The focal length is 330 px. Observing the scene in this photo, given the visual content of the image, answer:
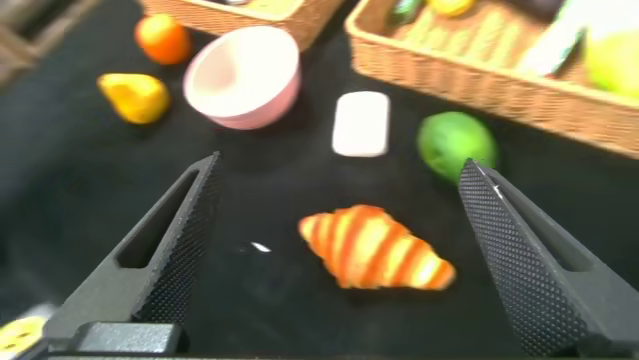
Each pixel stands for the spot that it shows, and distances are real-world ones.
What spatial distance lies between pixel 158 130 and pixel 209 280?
0.842 ft

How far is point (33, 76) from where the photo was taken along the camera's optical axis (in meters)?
0.64

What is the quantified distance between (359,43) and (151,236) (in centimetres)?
38.1

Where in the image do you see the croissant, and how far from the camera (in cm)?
(374,248), 29.5 cm

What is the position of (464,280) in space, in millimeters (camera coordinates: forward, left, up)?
(308, -140, -93)

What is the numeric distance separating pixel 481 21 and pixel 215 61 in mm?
367

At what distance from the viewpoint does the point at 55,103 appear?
581 millimetres

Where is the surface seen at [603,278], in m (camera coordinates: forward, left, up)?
(0.074, -0.066, -0.022)

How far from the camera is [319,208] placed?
0.38 meters

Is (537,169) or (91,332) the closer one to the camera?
(91,332)

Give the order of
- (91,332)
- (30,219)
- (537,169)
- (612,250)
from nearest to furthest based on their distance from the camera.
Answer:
(91,332)
(612,250)
(537,169)
(30,219)

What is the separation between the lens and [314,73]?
0.47 metres

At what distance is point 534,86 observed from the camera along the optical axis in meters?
0.32

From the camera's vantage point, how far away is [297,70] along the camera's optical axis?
0.40m

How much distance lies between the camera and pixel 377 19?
45.1cm

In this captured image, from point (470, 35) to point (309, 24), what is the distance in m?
0.23

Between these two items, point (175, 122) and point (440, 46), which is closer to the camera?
point (440, 46)

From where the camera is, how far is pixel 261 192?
1.325 feet
